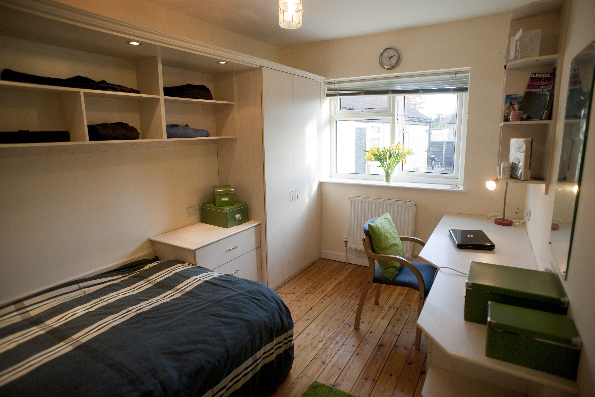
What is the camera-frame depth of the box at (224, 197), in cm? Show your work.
Opposite edges: (213, 196), (233, 196)
True size across the line of sight ≈ 19.2 cm
Apparent size = 233 - 213 = 20 px
Focal length ≈ 330 px
Distance = focal length * true size / apparent size = 330 * 19.2 / 20 = 316.8 cm
